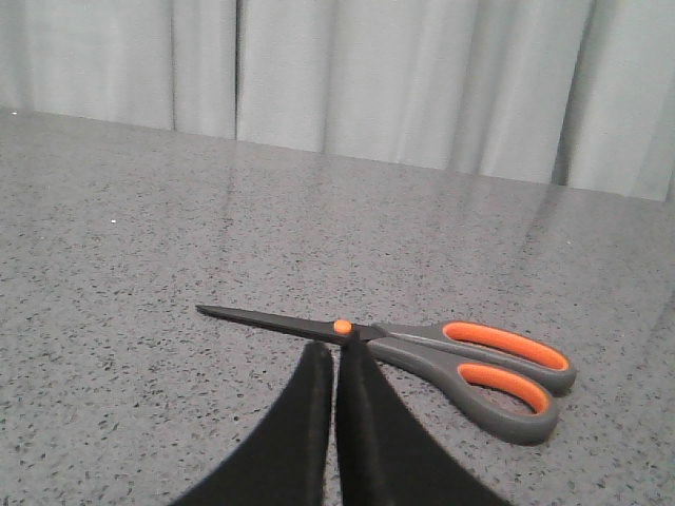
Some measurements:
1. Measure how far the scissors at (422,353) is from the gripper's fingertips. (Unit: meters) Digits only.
0.159
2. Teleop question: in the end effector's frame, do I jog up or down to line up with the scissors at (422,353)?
down
